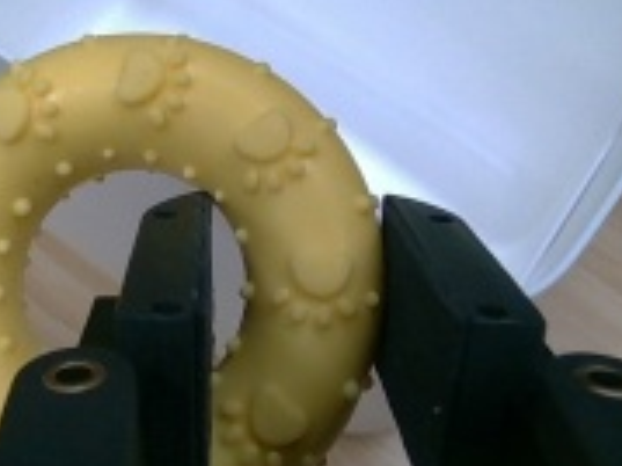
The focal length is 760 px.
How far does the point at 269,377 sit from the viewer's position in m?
0.094

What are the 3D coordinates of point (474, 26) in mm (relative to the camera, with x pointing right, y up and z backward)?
(67, 86, -323)

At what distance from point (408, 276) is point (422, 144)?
282 mm

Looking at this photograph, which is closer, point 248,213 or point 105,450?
point 105,450

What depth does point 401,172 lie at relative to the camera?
0.362m

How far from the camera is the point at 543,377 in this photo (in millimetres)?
73

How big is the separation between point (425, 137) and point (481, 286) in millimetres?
291

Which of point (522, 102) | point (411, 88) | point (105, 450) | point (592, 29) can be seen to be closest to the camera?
point (105, 450)

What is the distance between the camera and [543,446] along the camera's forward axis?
0.071 meters

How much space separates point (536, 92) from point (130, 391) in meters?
0.288

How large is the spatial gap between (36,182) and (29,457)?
0.046 meters

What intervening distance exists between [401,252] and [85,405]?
4.3 cm

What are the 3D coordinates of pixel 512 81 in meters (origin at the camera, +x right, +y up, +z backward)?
(0.084, 0.064, -0.329)

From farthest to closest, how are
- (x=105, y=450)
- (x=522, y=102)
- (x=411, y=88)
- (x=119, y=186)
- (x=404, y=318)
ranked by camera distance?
(x=411, y=88) → (x=522, y=102) → (x=119, y=186) → (x=404, y=318) → (x=105, y=450)

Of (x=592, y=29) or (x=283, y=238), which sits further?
(x=592, y=29)

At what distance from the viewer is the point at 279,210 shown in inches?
3.69

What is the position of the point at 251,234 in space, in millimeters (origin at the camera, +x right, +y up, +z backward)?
(-8, 0, -95)

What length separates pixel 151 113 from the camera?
9.2 cm

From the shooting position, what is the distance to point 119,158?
0.095 m

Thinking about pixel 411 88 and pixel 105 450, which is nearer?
pixel 105 450

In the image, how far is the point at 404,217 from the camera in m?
0.097

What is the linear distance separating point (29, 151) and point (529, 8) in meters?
0.254

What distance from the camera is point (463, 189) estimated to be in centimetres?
35.8
